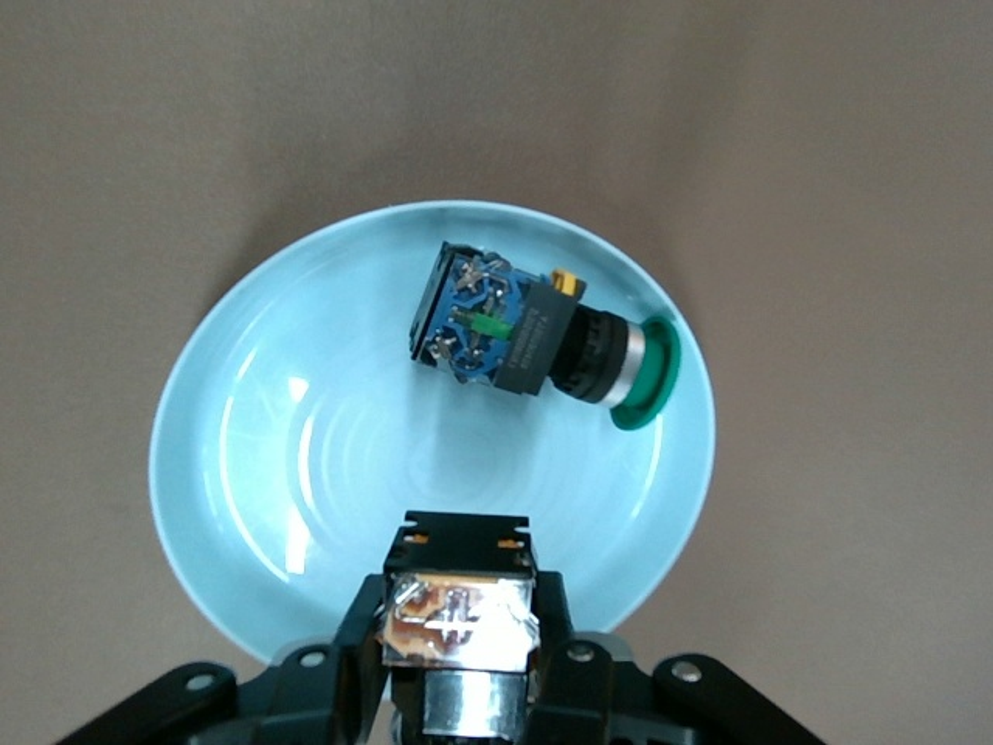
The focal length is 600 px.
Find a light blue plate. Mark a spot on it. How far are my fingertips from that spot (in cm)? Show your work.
Where the fingertips would meet: pixel (463, 606), depth ≈ 16.4 cm
Light blue plate: pixel (301, 433), depth ≈ 19.8 cm
Forward = object depth − fingertip depth = 19.8 − 16.4 = 3.4 cm
Right of the fingertips ≈ -5.5 cm
Down from the fingertips ≈ -4.4 cm
Straight-line distance = √(forward² + right² + down²) = √(3.4² + (-5.5)² + (-4.4)²) = 7.8 cm
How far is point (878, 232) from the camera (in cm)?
21.5
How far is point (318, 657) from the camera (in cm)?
11.8
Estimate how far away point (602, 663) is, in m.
0.11
